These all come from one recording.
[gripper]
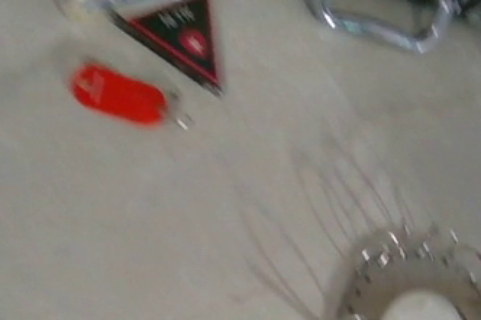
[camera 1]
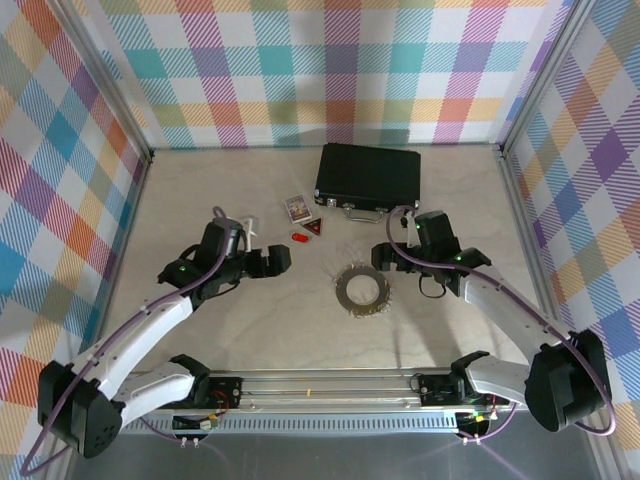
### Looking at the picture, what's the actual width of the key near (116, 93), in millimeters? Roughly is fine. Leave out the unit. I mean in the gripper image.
23

